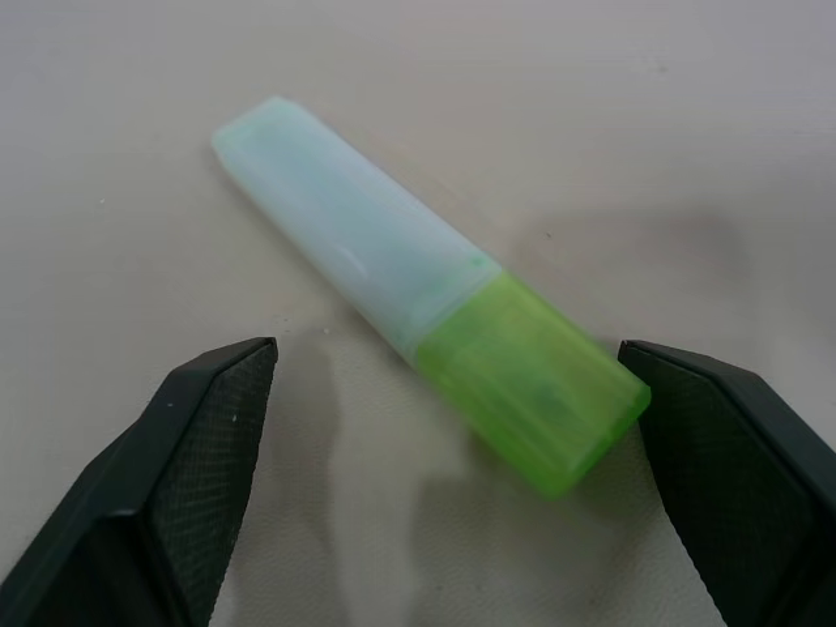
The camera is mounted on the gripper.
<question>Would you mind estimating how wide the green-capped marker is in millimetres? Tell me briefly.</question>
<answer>I'd say 25 mm.</answer>
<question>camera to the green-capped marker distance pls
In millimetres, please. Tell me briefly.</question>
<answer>Somewhere near 83 mm.</answer>
